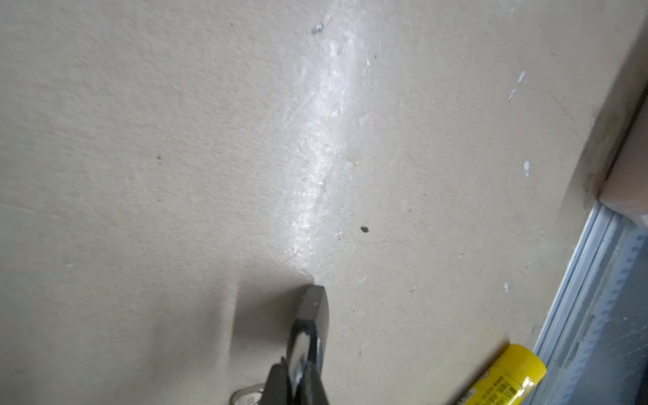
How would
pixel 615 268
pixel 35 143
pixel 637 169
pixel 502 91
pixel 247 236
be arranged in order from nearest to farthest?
pixel 35 143 → pixel 247 236 → pixel 502 91 → pixel 637 169 → pixel 615 268

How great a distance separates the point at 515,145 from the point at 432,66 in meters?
0.079

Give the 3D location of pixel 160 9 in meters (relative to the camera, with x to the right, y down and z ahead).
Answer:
(-0.044, -0.048, 0.077)

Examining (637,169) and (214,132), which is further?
(637,169)

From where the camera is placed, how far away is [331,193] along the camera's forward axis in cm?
12.1

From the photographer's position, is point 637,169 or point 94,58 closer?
point 94,58

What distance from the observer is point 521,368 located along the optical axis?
225 millimetres

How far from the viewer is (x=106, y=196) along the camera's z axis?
3.18 inches

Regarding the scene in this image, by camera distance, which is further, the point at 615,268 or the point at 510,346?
the point at 615,268

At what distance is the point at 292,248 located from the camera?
0.387 ft

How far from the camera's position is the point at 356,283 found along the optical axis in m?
0.142

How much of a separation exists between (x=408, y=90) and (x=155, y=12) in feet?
0.307

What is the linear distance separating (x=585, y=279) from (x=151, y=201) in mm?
348

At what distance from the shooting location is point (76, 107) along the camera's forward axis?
0.238 feet

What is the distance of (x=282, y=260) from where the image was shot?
11.7cm

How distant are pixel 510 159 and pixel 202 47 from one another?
0.550 feet

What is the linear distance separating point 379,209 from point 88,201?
0.109 meters

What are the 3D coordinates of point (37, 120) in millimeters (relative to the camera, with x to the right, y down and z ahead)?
(-73, -19, 69)

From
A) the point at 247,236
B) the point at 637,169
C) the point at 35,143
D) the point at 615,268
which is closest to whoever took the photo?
the point at 35,143

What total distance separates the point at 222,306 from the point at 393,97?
4.03 inches

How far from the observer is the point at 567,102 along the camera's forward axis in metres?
0.191

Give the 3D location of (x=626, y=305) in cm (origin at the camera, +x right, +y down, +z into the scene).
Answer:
(33.0, 10.7, 35.9)

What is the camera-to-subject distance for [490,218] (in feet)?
0.602
